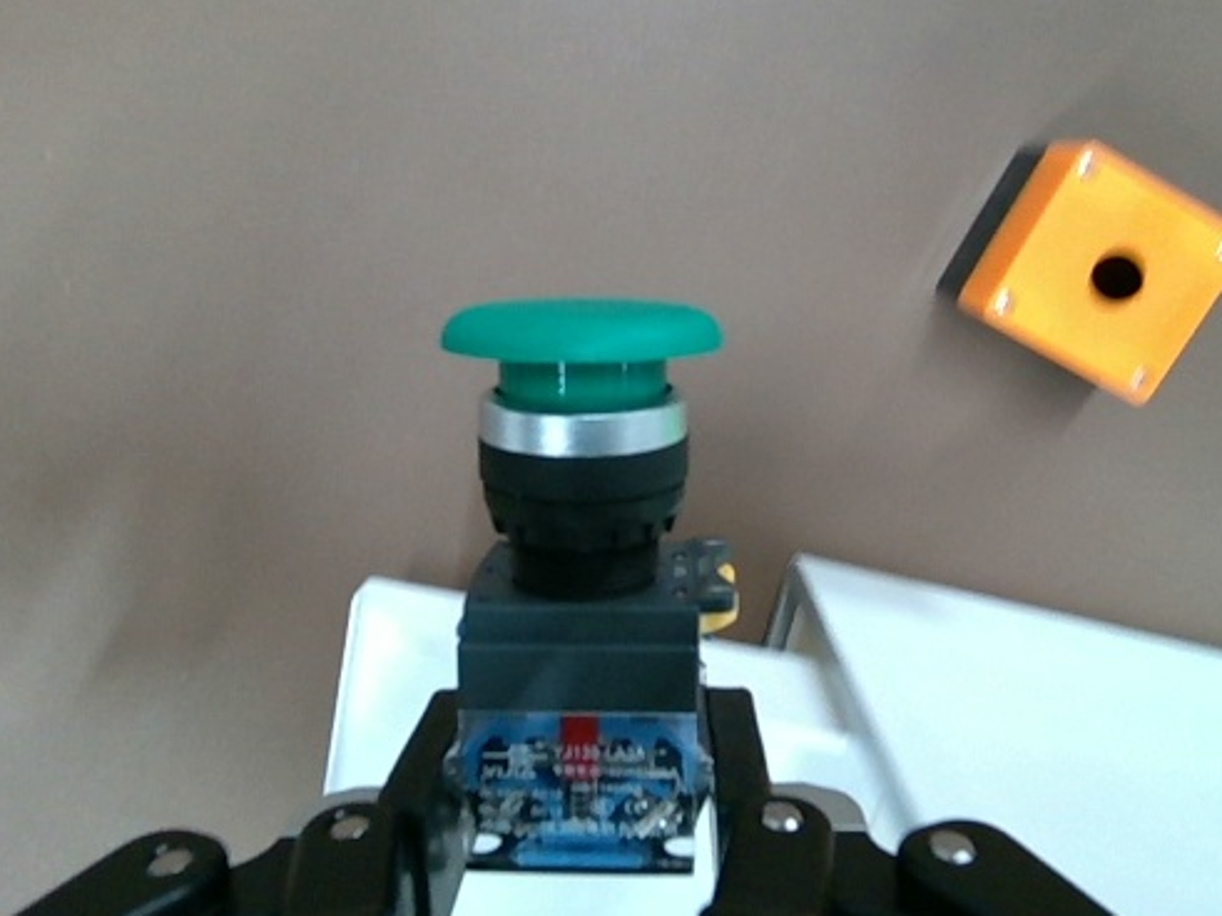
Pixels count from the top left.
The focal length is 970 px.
Q: Regardless of apparent size in the photo, which is smaller, the green-capped button or the orange box @ <1098, 265>?
[a] the green-capped button [b] the orange box
A: [a] the green-capped button
Q: In terms of the image's left and right, which way does the green-capped button go to reach the orange box @ <1098, 265>?
[a] right [b] left
A: [a] right
Q: Which is it for the green-capped button to reach the orange box @ <1098, 265>: farther from the camera, or closer to it?
[a] closer [b] farther
A: [b] farther
